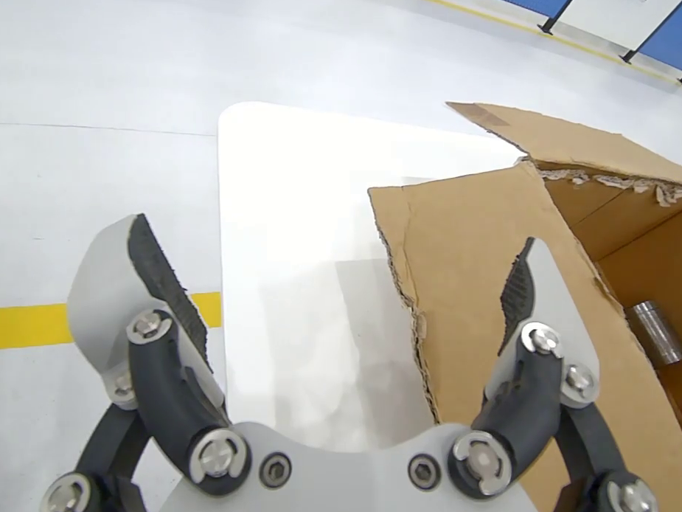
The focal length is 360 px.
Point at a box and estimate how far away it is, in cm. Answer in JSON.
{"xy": [631, 226], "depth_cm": 40.2}
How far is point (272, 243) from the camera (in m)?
0.32
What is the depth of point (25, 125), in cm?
102.4
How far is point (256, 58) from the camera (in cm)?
158.0
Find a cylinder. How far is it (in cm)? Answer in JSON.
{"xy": [660, 343], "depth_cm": 37.3}
